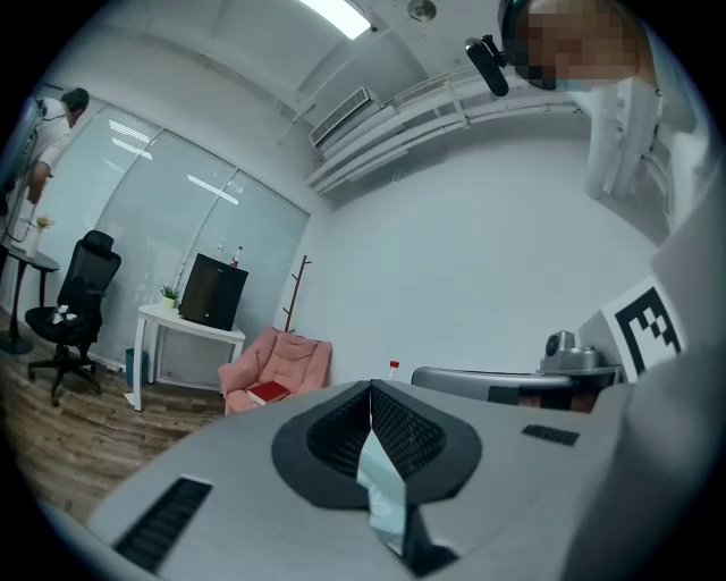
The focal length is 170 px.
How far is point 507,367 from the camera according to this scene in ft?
2.15

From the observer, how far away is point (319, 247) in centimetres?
223.7

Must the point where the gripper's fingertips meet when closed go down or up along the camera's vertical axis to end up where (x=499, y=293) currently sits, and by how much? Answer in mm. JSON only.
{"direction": "up", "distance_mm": 48}

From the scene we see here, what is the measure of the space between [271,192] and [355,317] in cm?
182.1

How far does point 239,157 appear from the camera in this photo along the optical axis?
1.39 metres

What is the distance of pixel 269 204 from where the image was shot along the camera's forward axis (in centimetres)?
175.7

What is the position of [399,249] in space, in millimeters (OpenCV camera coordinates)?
(270, -348, 1334)

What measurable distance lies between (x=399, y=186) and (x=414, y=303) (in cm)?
128.4

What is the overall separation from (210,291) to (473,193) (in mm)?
2048

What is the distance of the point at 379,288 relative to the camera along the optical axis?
1332 mm

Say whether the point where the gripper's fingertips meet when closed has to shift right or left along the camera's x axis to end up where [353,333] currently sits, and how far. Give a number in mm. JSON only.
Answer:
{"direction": "left", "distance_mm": 111}

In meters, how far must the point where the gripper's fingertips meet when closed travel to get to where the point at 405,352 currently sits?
1.00

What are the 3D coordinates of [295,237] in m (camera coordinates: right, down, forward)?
(-0.905, -0.701, 2.044)

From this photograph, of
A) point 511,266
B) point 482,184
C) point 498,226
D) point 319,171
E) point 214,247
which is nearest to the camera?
point 511,266

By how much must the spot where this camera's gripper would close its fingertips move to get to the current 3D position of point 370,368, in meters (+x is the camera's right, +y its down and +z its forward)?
(0.021, 0.480, 1.031)

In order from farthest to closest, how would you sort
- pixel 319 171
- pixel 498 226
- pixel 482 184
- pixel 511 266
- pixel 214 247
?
pixel 319 171, pixel 214 247, pixel 482 184, pixel 498 226, pixel 511 266

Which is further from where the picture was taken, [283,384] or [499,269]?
[283,384]

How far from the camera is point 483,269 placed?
878mm

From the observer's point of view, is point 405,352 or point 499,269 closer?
point 499,269

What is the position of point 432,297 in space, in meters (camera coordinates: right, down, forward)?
(0.418, 0.035, 1.033)

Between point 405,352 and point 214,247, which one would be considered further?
point 214,247

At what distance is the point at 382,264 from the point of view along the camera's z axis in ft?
4.57

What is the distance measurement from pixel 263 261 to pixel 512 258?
2219 millimetres

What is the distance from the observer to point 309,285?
206.5 cm

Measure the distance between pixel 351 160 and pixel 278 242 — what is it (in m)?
1.30

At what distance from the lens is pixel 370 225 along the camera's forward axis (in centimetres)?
168.4

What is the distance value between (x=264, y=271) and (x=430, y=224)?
69.40 inches
